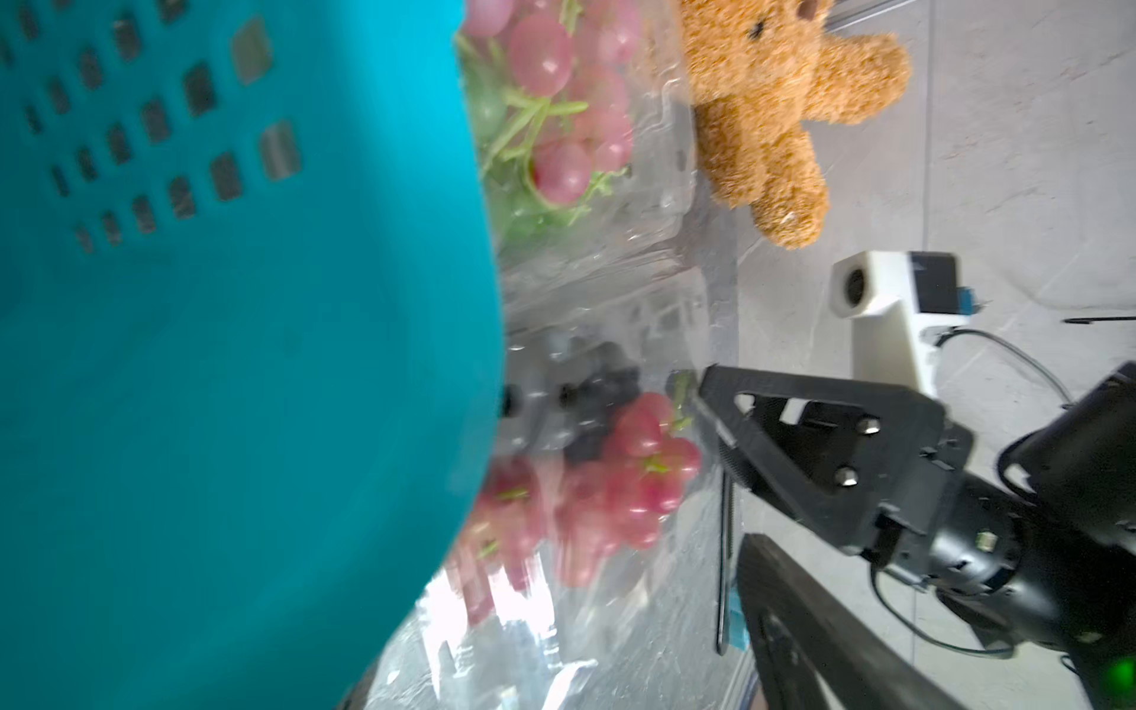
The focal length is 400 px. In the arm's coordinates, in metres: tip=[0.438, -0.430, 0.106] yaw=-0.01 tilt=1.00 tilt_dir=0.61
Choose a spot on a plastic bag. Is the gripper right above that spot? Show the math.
Plastic bag: pixel (565, 67)
Spot straight below the gripper: (389, 493)
Gap right in the image ≈ 0.007 m
Gap up in the image ≈ 0.121 m
Image right, in the arm's axes = (cos(yaw), sin(yaw)) = (cos(-0.01), sin(-0.01)) = (1.000, -0.010)
Image up, in the arm's axes = (-sin(yaw), cos(yaw)) = (0.010, 1.000)
Move = gap right · image right + gap up · image up = 0.007 · (1.000, -0.010) + 0.121 · (0.010, 1.000) = (0.008, 0.121) m
New position = tip + move = (0.438, -0.430) + (0.008, 0.121) = (0.446, -0.309) m
Length of the move = √(0.008² + 0.121²) = 0.121 m
Lined up (within 0.02 m)? 0.121 ≥ 0.02, so no
